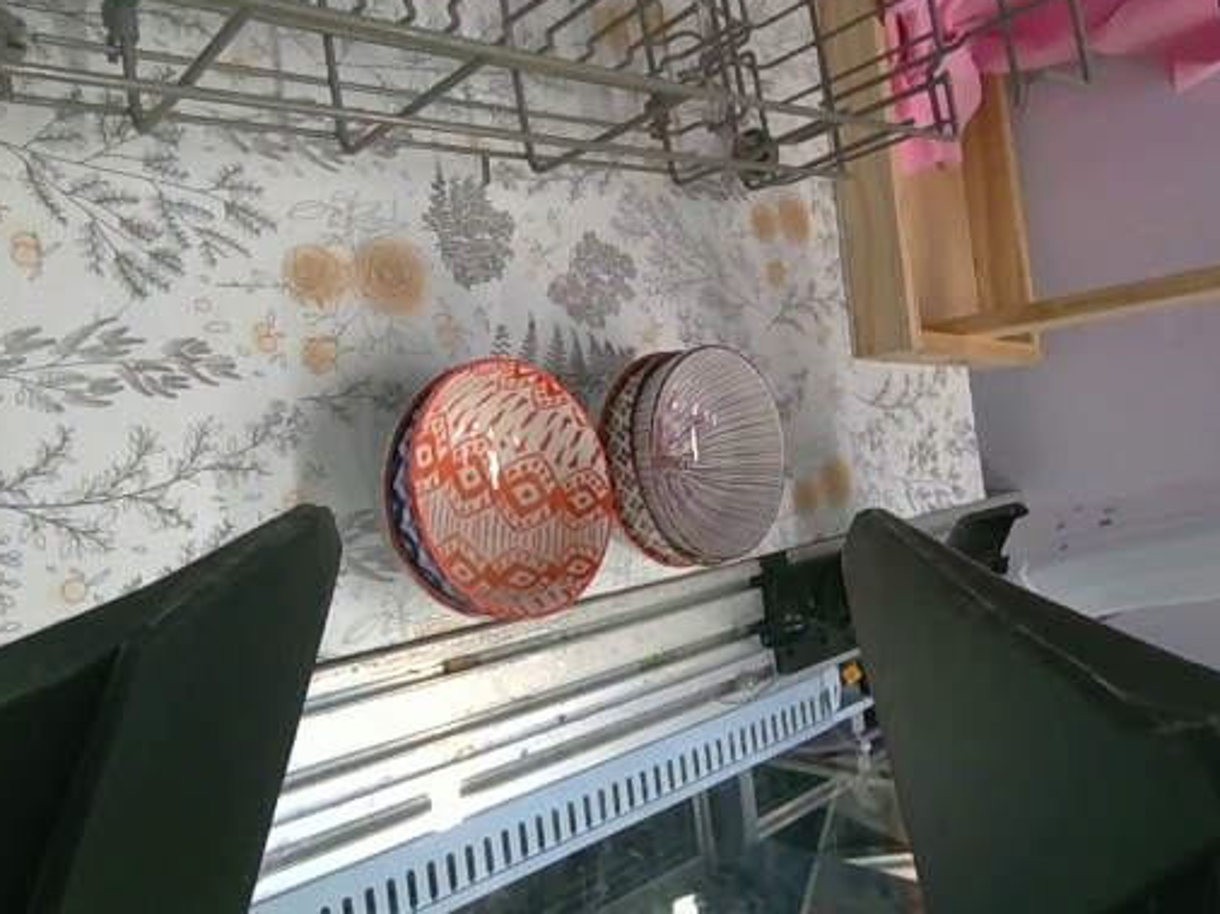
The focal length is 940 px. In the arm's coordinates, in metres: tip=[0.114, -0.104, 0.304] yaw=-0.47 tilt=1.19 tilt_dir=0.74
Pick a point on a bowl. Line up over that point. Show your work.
Bowl: at (512, 500)
Going straight down, the gripper lands at: (105, 551)
Error right in the picture: about 0.177 m
Error up in the picture: about 0.028 m
Picture right, in the arm's axes = (cos(yaw), sin(yaw)) = (cos(-0.47), sin(-0.47)) = (0.892, -0.453)
Picture up, in the arm's axes = (-sin(yaw), cos(yaw)) = (0.453, 0.892)
Move = error right * picture right + error up * picture up = 0.177 * (0.892, -0.453) + 0.028 * (0.453, 0.892) = (0.171, -0.055) m
Target = tip + move = (0.114, -0.104) + (0.171, -0.055) = (0.285, -0.159) m
Length of the move = sqrt(0.171^2 + (-0.055)^2) = 0.180 m
Lined up before the move (within 0.02 m)? 0.180 >= 0.02, so no
